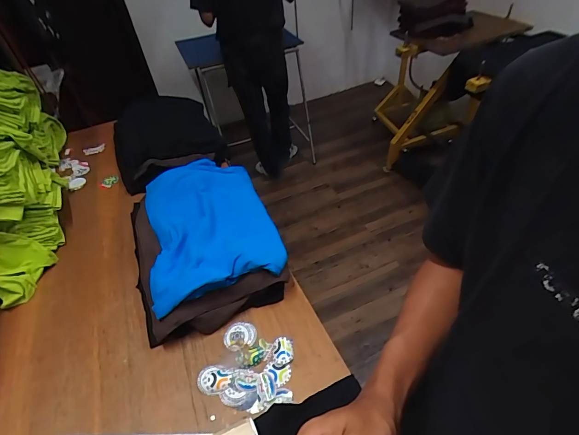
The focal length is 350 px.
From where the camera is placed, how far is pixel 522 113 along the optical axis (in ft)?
0.871

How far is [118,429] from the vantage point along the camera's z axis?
656 millimetres

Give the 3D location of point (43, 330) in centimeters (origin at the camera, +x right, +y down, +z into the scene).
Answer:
(-57.8, 26.5, 81.4)

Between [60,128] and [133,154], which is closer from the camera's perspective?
[133,154]

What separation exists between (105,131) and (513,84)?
148.9 centimetres

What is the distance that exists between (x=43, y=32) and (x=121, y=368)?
1.706 metres

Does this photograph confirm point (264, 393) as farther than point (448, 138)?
No

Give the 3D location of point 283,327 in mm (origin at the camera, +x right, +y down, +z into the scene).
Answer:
(-14, 249, 789)

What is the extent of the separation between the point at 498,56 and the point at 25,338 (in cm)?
206.4

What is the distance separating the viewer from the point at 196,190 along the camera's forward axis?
1.070 metres

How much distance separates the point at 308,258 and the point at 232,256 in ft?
3.690

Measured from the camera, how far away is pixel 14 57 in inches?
49.13

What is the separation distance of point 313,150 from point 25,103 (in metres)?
1.883

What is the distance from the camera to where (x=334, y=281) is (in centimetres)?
182.1

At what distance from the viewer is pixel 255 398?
68.1 centimetres

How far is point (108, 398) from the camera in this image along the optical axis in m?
0.691

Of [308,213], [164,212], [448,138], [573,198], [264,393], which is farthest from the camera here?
[448,138]

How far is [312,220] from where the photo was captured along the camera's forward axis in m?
2.181

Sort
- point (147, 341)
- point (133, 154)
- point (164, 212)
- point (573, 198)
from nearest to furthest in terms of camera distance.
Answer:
point (573, 198) → point (147, 341) → point (164, 212) → point (133, 154)

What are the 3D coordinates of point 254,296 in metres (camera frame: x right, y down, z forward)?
(-0.081, 0.182, 0.805)

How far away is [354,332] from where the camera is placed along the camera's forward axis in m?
1.617

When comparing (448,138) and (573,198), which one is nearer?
(573,198)

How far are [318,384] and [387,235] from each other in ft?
4.868
